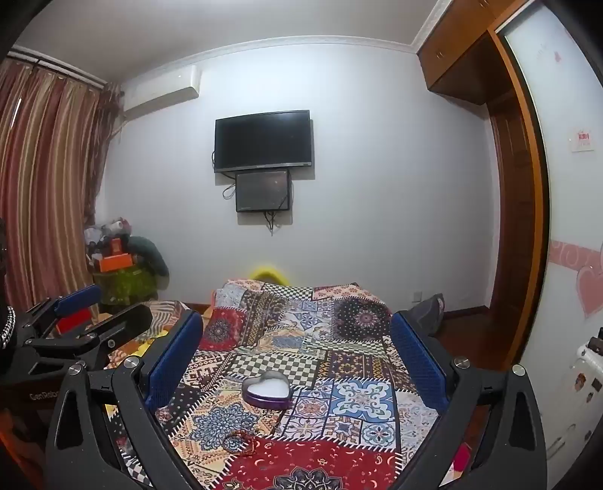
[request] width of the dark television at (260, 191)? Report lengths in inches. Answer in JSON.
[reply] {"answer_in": 15.4}
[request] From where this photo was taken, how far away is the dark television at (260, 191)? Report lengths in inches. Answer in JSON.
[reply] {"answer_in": 63.6}
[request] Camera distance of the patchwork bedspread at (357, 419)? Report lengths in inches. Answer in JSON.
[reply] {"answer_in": 12.7}
